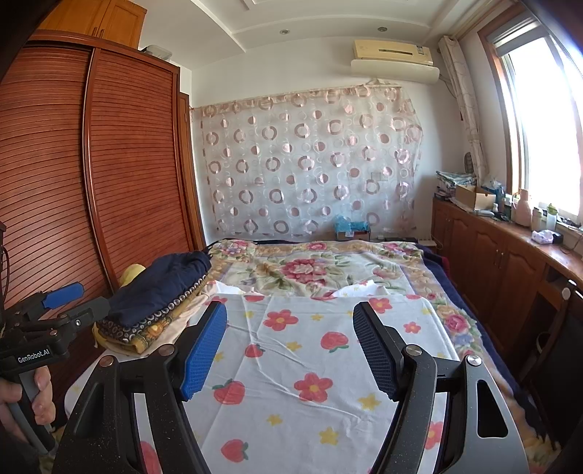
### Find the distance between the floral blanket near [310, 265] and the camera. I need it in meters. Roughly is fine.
about 1.3 m

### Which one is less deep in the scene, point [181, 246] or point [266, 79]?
point [181, 246]

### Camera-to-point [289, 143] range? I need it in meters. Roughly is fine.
about 2.0 m

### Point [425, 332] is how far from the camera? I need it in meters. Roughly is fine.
about 0.3 m

